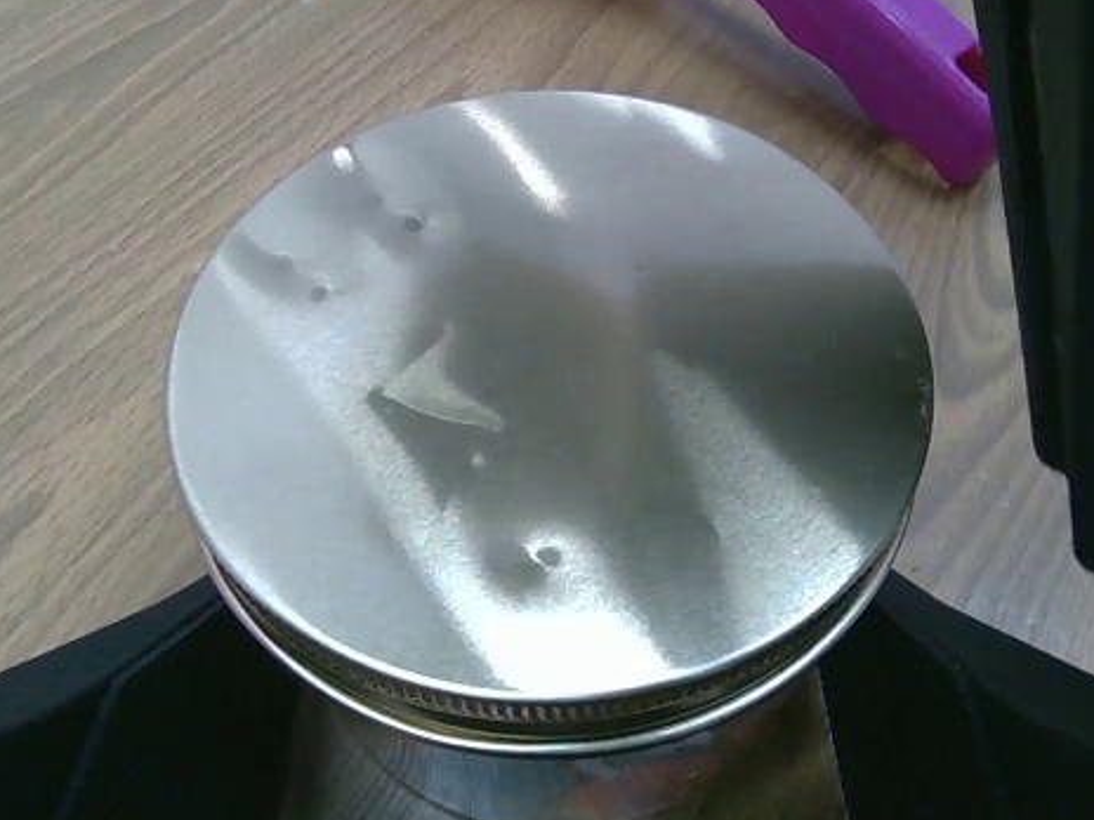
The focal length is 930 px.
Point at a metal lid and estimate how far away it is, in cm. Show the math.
Pixel: (550, 378)
Edges: (168, 421), (930, 421)
Span in the image = 930 - 168 = 762 px
Actual span ≈ 7.7 cm
Depth = focal length × actual span / span in the image = 930 × 7.7 / 762 = 9.4 cm
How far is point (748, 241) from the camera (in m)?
0.11
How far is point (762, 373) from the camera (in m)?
0.10
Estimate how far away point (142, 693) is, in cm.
9.0
